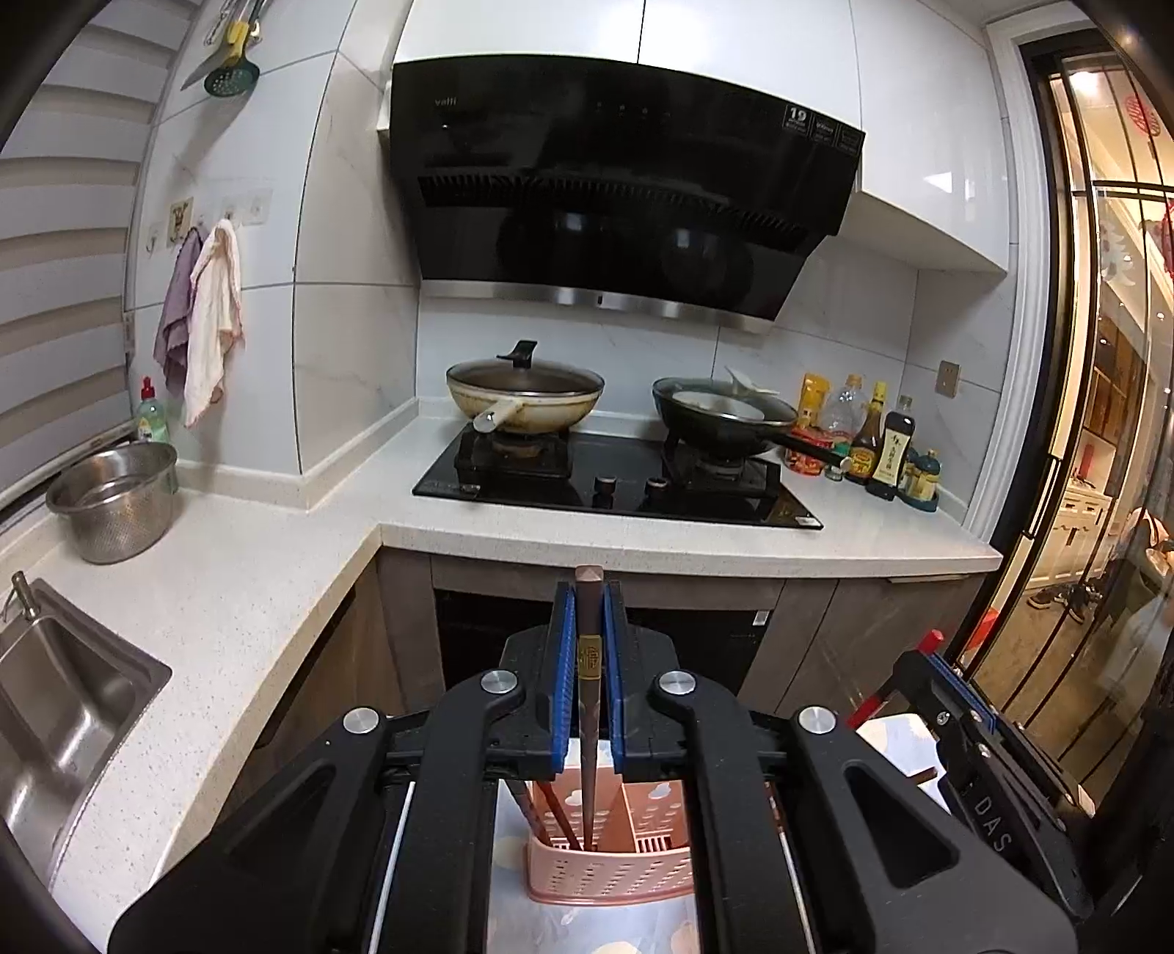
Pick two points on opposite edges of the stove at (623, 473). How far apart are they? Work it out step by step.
Physical size ≈ 71.4 cm
Opposite edges: (437, 459), (783, 485)
Size in the image = √((783 − 437)² + (485 − 459)²) = 347 px
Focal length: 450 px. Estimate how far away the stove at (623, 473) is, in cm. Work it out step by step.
Distance from the camera = focal length × physical size / size in the image = 450 × 71.4 / 347 = 92.6 cm
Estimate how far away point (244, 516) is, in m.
0.572
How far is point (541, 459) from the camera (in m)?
0.904
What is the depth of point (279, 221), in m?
0.469
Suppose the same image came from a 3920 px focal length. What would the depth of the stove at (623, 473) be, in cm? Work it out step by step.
Distance from the camera = focal length × physical size / size in the image = 3920 × 71.4 / 347 = 806.6 cm
